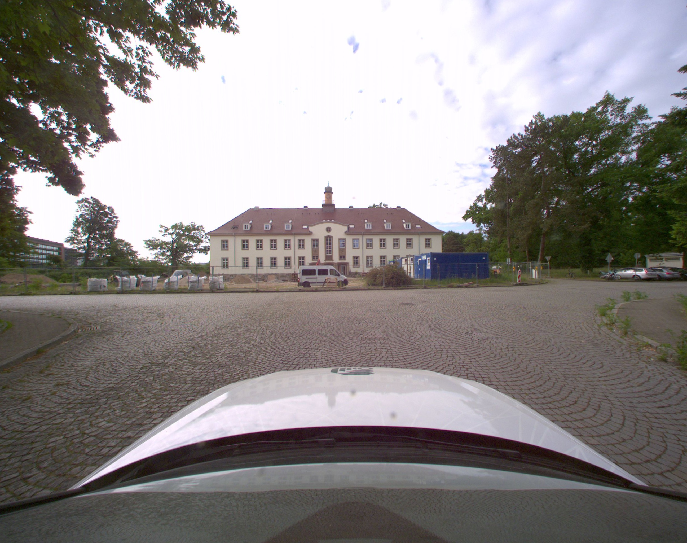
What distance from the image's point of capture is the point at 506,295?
1409 centimetres

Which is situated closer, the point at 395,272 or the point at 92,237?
the point at 395,272

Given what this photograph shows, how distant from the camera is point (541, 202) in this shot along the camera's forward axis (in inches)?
1304

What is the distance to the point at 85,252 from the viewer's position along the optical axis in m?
68.5

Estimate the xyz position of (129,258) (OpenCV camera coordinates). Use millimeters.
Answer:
(-56309, -2928, 66070)

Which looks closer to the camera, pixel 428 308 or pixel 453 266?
pixel 428 308

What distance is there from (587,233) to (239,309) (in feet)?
147

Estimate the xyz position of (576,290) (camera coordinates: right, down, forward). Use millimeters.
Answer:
(14669, 1314, 16502)

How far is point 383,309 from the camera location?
32.9ft

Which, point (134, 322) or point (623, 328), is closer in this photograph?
point (623, 328)

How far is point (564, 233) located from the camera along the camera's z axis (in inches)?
1500

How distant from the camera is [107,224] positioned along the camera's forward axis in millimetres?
74320

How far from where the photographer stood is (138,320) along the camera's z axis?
877 cm

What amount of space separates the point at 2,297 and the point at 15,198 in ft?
25.5

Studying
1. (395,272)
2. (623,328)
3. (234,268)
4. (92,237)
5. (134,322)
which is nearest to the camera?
(623,328)

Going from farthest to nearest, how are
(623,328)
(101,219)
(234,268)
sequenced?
(101,219) > (234,268) > (623,328)

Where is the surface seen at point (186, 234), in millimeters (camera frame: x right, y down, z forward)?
(-49059, -10619, 77807)

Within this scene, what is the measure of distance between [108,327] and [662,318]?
638 inches

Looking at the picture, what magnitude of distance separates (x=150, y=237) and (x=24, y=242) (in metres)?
24.4

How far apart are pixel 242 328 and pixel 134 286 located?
69.5ft

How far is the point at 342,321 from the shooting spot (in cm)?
761

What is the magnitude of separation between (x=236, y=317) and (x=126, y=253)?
81.1 meters

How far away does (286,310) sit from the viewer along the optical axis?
9939mm
